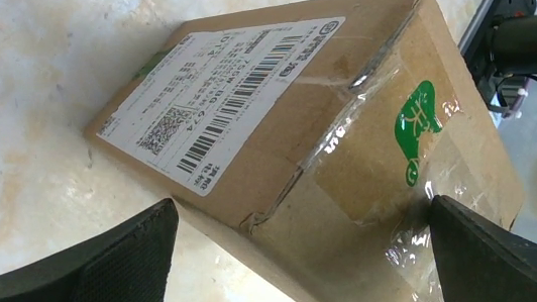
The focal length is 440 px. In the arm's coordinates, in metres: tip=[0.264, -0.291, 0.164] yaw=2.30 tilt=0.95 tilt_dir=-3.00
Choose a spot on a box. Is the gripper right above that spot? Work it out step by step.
Box: pixel (302, 117)
Where the gripper would land: (304, 207)
Offset right in the image ≈ -0.015 m
Offset up in the image ≈ 0.032 m
Image right, in the arm's axes = (cos(yaw), sin(yaw)) = (cos(2.30), sin(2.30)) = (-0.666, 0.746)
Image up, in the arm's axes = (-sin(yaw), cos(yaw)) = (-0.746, -0.666)
Move = offset right × image right + offset up × image up = -0.015 × (-0.666, 0.746) + 0.032 × (-0.746, -0.666) = (-0.014, -0.033) m
New position = tip + move = (0.264, -0.291) + (-0.014, -0.033) = (0.250, -0.324) m
Distance to move = √((-0.014)² + (-0.033)²) = 0.036 m
Lined up (within 0.02 m)? 0.036 ≥ 0.02, so no
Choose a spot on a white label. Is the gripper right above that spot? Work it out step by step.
White label: pixel (189, 115)
Where the gripper would land: (304, 207)
Offset right in the image ≈ -0.022 m
Offset up in the image ≈ 0.030 m
Image right, in the arm's axes = (cos(yaw), sin(yaw)) = (cos(2.30), sin(2.30)) = (-0.666, 0.746)
Image up, in the arm's axes = (-sin(yaw), cos(yaw)) = (-0.746, -0.666)
Move = offset right × image right + offset up × image up = -0.022 × (-0.666, 0.746) + 0.030 × (-0.746, -0.666) = (-0.008, -0.036) m
New position = tip + move = (0.264, -0.291) + (-0.008, -0.036) = (0.256, -0.327) m
Distance to move = √((-0.008)² + (-0.036)²) = 0.037 m
Lined up (within 0.02 m)? 0.037 ≥ 0.02, so no
